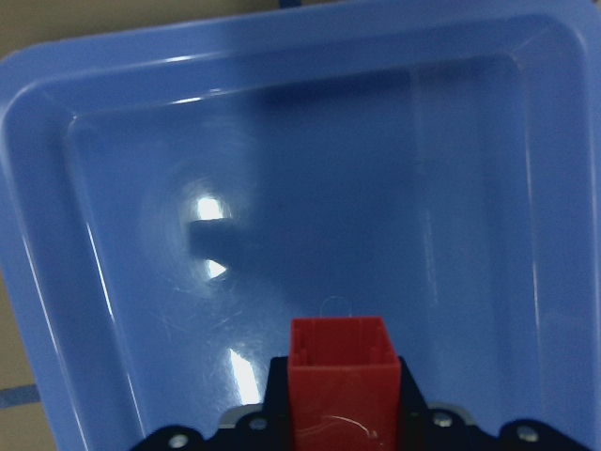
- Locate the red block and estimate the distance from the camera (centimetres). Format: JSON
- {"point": [345, 381], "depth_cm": 12}
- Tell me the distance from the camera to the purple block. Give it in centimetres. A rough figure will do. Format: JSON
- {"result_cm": null}
